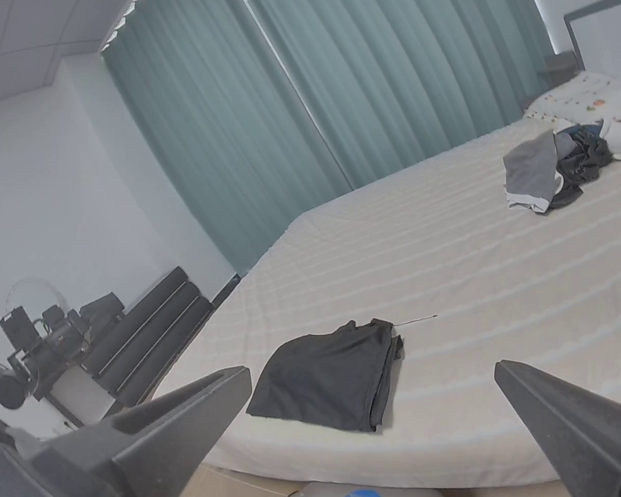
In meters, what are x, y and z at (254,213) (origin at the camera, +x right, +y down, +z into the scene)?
(-0.515, -0.308, 2.445)

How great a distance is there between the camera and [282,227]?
2422mm

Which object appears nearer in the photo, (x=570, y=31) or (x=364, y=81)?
(x=570, y=31)

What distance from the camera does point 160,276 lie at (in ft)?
8.583

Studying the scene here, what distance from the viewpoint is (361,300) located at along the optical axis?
644 mm

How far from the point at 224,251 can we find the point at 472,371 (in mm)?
2776

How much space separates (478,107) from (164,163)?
2.768m

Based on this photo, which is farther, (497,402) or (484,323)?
(484,323)

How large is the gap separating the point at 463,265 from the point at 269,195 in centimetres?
195.1

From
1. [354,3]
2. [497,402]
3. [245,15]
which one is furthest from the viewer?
[245,15]

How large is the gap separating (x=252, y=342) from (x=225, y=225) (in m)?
2.050

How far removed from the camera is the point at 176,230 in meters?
2.512

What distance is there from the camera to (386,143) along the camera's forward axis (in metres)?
1.712

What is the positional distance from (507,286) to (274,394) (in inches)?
19.71

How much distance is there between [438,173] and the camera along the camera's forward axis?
3.499 ft

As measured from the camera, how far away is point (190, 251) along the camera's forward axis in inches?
101.81

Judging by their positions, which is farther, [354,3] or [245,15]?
[245,15]

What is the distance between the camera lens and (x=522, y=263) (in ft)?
1.340

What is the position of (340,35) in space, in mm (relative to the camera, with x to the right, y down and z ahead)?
(139, -1366, 1424)

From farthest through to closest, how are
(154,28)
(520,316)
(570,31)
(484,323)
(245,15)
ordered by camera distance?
1. (154,28)
2. (245,15)
3. (570,31)
4. (484,323)
5. (520,316)

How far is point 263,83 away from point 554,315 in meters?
2.103

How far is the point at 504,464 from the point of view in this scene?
9.16 inches

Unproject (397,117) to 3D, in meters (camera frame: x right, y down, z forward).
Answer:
(0.556, -0.872, 1.594)
